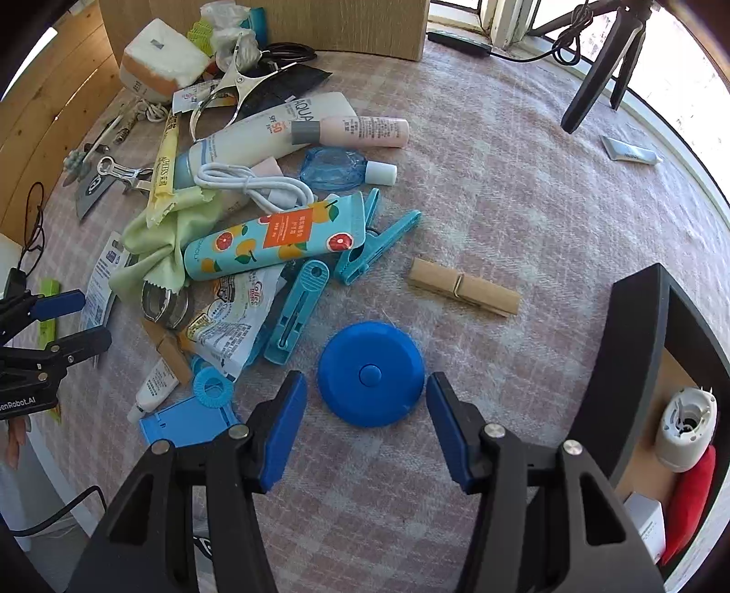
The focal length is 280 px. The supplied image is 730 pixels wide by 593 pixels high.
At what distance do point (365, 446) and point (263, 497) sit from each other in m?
0.071

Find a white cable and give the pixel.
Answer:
(256, 184)

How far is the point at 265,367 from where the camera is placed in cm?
14.1

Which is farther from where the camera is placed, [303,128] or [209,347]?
[303,128]

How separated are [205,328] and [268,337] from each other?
34 millimetres

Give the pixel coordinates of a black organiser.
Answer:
[647,356]

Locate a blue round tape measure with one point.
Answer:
(371, 373)

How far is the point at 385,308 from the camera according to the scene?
0.470 feet

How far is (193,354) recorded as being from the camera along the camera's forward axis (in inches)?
5.35

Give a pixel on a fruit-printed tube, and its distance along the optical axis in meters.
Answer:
(278,240), 0.125 meters

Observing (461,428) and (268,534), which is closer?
(461,428)

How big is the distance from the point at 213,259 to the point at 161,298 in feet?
0.151

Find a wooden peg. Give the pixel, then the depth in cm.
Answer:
[463, 292], 13.1 cm

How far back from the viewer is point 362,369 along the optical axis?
125 mm

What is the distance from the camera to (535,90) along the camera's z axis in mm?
175

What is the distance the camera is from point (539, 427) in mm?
125

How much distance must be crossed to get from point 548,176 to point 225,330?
226 mm

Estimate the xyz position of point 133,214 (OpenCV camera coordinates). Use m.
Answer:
(-0.201, -0.078, 0.172)

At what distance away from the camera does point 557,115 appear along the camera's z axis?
0.168 m

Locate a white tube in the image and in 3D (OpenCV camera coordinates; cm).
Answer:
(269, 132), at (-6.0, -10.7, 14.5)

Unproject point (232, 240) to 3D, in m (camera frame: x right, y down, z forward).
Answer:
(-0.069, -0.033, 0.131)

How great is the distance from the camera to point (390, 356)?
12.5cm
